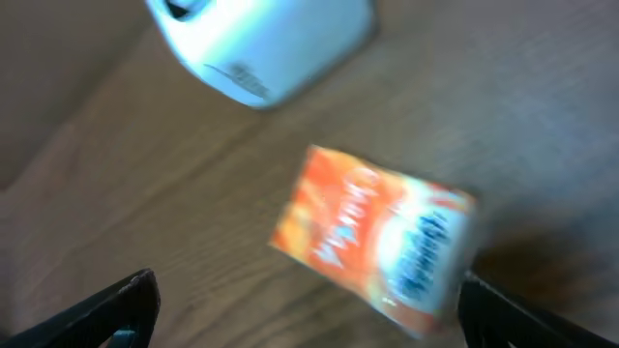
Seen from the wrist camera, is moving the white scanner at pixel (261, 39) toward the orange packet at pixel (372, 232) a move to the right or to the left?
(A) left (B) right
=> B
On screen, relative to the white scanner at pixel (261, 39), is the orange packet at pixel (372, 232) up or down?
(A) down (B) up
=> A
